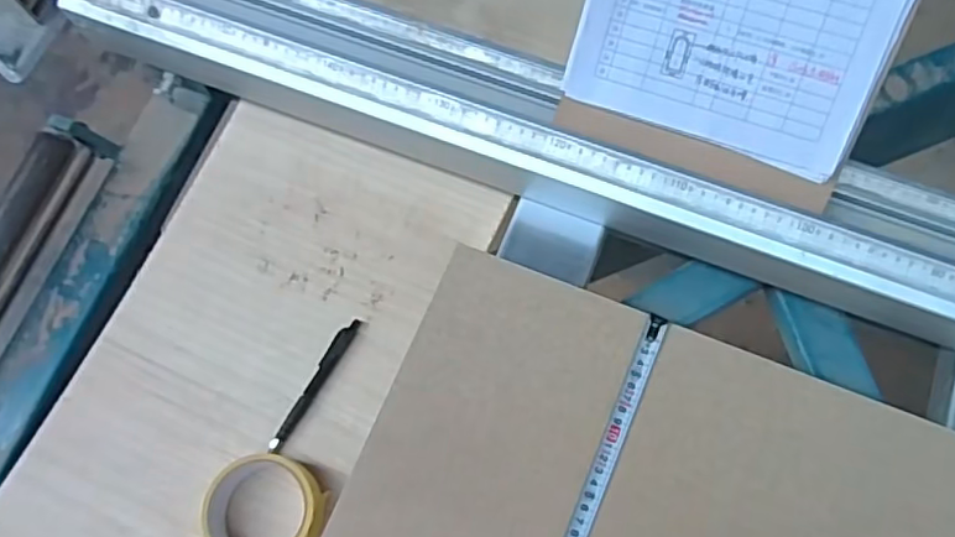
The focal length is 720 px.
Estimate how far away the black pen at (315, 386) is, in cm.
62.7
